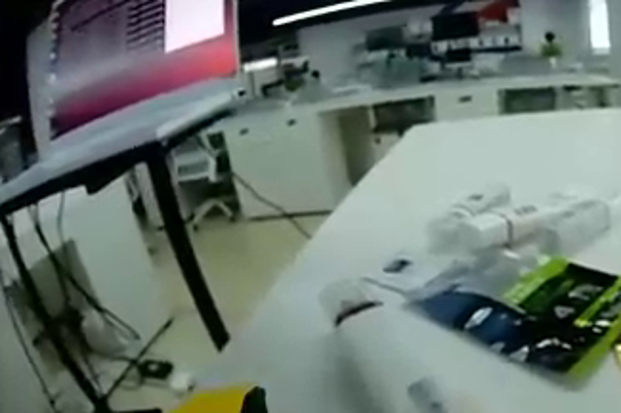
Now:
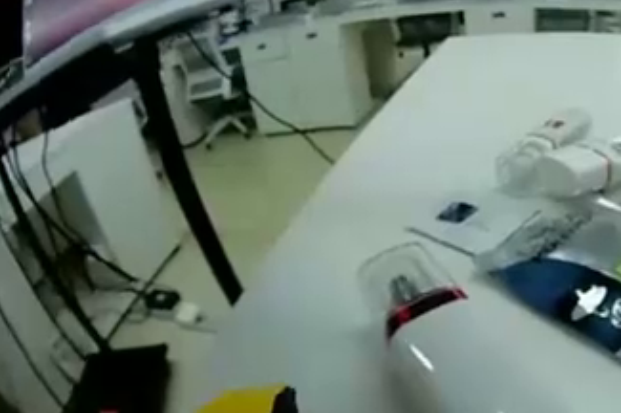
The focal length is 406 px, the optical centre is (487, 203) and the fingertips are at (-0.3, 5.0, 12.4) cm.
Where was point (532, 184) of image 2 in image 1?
[454, 243]
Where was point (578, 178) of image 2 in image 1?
[483, 236]
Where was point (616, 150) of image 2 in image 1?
[517, 212]
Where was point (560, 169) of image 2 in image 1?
[471, 230]
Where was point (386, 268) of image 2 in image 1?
[340, 290]
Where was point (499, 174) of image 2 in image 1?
[430, 238]
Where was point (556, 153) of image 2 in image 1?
[472, 219]
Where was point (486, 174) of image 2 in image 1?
[424, 239]
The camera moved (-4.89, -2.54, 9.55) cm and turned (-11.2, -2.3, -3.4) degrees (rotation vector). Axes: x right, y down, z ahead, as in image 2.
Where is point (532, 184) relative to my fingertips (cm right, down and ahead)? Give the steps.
Match in image 1: (454, 243)
Lens distortion: small
Without the rotation = (454, 243) rotated by (11.2, 2.3, 3.4) degrees = (470, 162)
Shift in x = 470 − 532 = -62 px
Pixels from centre = 470 − 487 = -17 px
Depth = (focal length × move right − pixels from centre × move ahead) / shift = (406 × (-4.89) − (-17) × 9.55) / (-62) = (-1985.34 − (-162.35)) / (-62) = -1822.99 / (-62) = 29.4 cm
Right of the camera = (x − centre x) × depth / focal length = (532 − 487) × 29.4 / 406 = 3.3 cm
Down from the camera = (y − centre y) × depth / focal length = (184 − 203) × 29.4 / 406 = -1.4 cm
From the fingertips = (right, down, depth) − fingertips = (3.3, -1.4, 29.4) − (-0.3, 5.0, 12.4) = (3.6, -6.4, 17.0) cm
Is that point where the fingertips would close? no
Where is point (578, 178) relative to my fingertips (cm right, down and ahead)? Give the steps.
Match in image 1: (483, 236)
Lens distortion: small
Without the rotation = (483, 236) rotated by (11.2, 2.3, 3.4) degrees = (500, 157)
Shift in x = 500 − 578 = -78 px
Pixels from centre = 500 − 487 = 13 px
Depth = (focal length × move right − pixels from centre × move ahead) / shift = (406 × (-4.89) − 13 × 9.55) / (-78) = (-1985.34 − 124.15) / (-78) = -2109.49 / (-78) = 27.0 cm
Right of the camera = (x − centre x) × depth / focal length = (578 − 487) × 27.0 / 406 = 6.1 cm
Down from the camera = (y − centre y) × depth / focal length = (178 − 203) × 27.0 / 406 = -1.7 cm
From the fingertips = (right, down, depth) − fingertips = (6.1, -1.7, 27.0) − (-0.3, 5.0, 12.4) = (6.4, -6.7, 14.6) cm
Is that point where the fingertips would close? no
